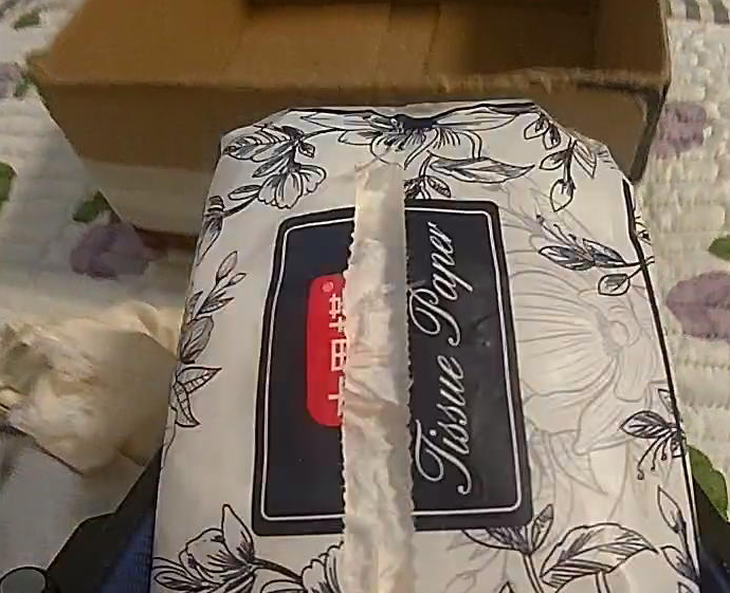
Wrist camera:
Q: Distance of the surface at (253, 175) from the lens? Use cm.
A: 11.6 centimeters
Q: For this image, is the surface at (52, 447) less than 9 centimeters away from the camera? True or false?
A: False
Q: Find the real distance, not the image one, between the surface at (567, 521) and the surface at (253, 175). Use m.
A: 0.078 meters
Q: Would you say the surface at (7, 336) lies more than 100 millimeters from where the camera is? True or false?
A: True
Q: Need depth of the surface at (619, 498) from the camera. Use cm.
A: 7.8 centimeters
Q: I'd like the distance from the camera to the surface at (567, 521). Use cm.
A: 7.6 centimeters
